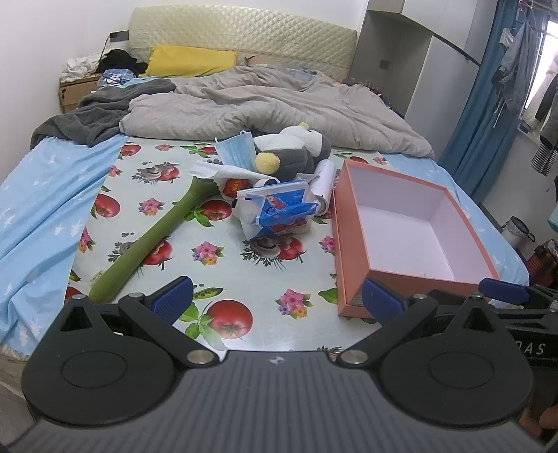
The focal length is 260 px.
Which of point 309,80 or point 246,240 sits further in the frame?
point 309,80

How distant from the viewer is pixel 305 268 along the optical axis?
47.5 cm

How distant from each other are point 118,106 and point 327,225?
928mm

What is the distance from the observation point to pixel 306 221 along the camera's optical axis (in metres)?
0.541

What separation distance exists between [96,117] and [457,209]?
1201 millimetres

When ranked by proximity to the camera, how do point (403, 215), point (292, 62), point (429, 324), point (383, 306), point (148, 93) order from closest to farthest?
point (429, 324) < point (383, 306) < point (403, 215) < point (148, 93) < point (292, 62)

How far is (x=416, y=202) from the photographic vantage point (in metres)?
0.629

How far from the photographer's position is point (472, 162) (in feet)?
6.277

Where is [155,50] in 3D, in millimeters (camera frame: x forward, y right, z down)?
(1456, -898, -1231)

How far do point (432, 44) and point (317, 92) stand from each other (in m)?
1.286

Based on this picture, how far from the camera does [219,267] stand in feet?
1.453

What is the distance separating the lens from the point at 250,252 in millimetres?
483

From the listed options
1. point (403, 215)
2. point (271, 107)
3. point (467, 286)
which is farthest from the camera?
point (271, 107)

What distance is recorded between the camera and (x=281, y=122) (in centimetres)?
81.4

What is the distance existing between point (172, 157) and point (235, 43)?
1.535 metres

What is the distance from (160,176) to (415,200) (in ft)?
2.178

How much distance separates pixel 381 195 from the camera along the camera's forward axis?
0.634m

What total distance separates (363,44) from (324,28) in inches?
15.67

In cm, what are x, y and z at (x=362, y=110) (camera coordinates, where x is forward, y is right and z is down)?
(115.9, 41.2, -53.6)

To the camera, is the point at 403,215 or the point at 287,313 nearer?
the point at 287,313

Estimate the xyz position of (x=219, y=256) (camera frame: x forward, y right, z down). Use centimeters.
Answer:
(46.2, -10.6, 6.8)

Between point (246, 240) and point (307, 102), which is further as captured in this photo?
point (307, 102)

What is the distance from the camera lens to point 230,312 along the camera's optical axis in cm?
37.9
